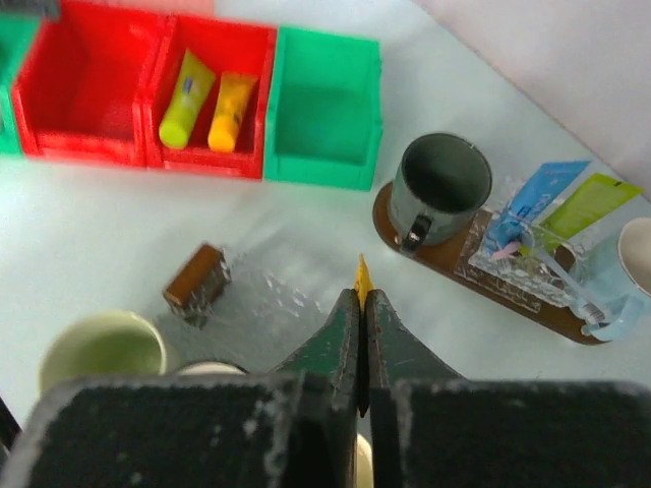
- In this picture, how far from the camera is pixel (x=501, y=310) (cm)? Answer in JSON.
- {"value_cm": 46.5}
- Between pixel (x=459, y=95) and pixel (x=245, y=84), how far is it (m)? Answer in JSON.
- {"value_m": 0.287}
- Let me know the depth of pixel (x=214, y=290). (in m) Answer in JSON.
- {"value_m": 0.407}
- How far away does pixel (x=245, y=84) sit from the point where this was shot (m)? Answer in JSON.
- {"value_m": 0.543}
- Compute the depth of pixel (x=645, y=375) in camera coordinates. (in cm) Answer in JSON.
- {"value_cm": 44.6}
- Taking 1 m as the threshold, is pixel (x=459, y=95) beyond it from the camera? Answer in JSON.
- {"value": false}
